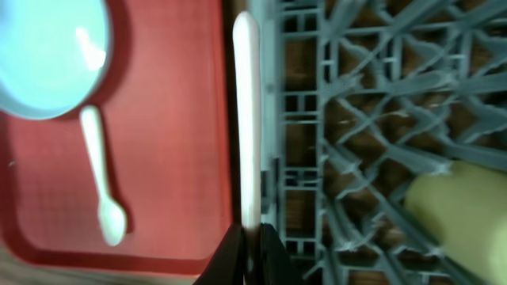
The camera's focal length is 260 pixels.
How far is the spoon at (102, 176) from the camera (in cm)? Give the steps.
Physical size ~ 16.0 cm
Opposite edges: (85, 107), (119, 243)
Apparent size = sqrt((119 - 85)**2 + (243 - 107)**2) = 140 px
Distance = focal length * physical size / apparent size = 260 * 16.0 / 140 = 29.7 cm
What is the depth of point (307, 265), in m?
0.26
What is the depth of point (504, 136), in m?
0.22
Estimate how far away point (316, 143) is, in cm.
24.8
